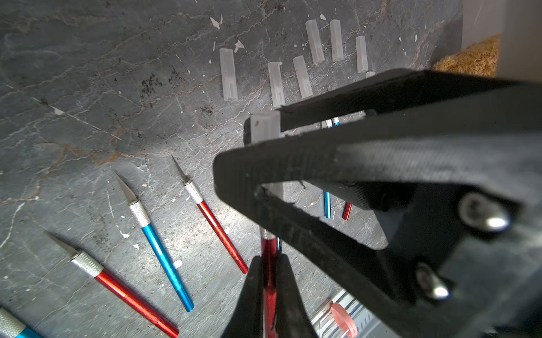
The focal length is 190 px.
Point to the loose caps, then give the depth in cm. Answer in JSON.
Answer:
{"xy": [228, 75], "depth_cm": 16.2}

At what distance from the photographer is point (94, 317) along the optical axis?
149 mm

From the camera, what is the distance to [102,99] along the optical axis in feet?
0.434

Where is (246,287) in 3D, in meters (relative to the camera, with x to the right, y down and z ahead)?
(-0.009, 0.045, 0.073)

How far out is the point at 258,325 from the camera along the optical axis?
0.062 metres

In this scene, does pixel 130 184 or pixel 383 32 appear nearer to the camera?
pixel 130 184

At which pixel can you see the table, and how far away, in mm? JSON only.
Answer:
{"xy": [87, 87], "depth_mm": 128}

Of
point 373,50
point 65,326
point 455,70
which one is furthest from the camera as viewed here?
point 455,70

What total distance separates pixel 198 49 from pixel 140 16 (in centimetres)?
4.1

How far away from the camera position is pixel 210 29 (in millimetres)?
159

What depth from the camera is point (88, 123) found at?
0.131 m

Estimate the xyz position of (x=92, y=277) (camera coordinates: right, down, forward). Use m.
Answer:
(-0.131, 0.080, 0.140)

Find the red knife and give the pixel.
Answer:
(269, 246)

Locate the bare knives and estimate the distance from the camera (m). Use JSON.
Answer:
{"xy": [159, 248], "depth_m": 0.159}

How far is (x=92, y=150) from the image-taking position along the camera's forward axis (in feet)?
0.438

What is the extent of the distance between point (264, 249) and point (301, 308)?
23 mm

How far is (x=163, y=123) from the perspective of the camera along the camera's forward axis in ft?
0.499

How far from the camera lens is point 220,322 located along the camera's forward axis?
205 millimetres

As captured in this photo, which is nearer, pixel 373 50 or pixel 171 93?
pixel 171 93

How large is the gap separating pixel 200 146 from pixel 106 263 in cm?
11.1

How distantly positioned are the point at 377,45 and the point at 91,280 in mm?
387
